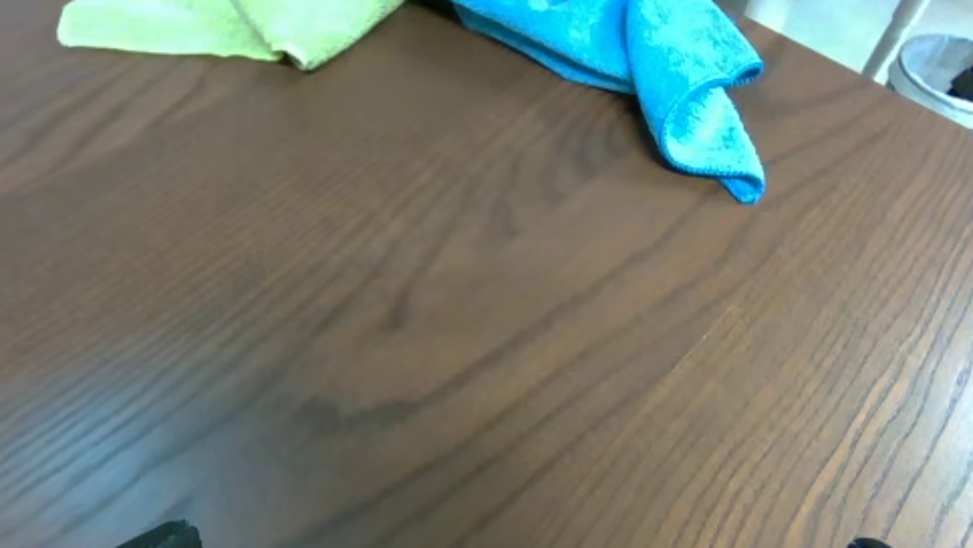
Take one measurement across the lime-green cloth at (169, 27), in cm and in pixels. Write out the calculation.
Physical size ≈ 17.5 cm
Endpoints: (59, 27), (371, 27)
Apparent size = 371 − 59 = 312 px
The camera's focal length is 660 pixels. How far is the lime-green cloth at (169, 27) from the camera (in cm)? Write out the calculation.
Depth = focal length × physical size ÷ apparent size = 660 × 17.5 ÷ 312 = 37.0 cm
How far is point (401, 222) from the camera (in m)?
0.311
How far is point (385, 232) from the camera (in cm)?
30.7
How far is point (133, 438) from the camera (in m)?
0.239
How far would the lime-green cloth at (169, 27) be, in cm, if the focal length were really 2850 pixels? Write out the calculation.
Depth = focal length × physical size ÷ apparent size = 2850 × 17.5 ÷ 312 = 159.9 cm
